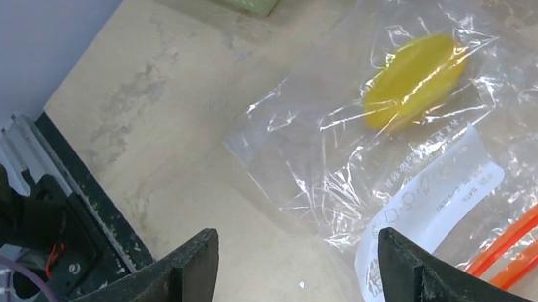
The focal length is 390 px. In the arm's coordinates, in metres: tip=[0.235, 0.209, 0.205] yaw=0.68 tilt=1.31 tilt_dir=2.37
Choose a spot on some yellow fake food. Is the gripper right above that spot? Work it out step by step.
Yellow fake food: pixel (426, 68)
Where the gripper would land: (404, 295)
Offset right in the picture ≈ 0.048 m
Offset up in the picture ≈ 0.169 m
Picture right, in the arm's axes = (cos(yaw), sin(yaw)) = (cos(0.68), sin(0.68)) = (0.778, 0.629)
Picture up, in the arm's axes = (-sin(yaw), cos(yaw)) = (-0.629, 0.778)
Move = offset right · picture right + offset up · picture up = 0.048 · (0.778, 0.629) + 0.169 · (-0.629, 0.778) = (-0.069, 0.162) m
New position = tip + move = (0.235, 0.209) + (-0.069, 0.162) = (0.166, 0.371) m
Length of the move = √((-0.069)² + 0.162²) = 0.176 m
Lined up (within 0.02 m)? 0.176 ≥ 0.02, so no
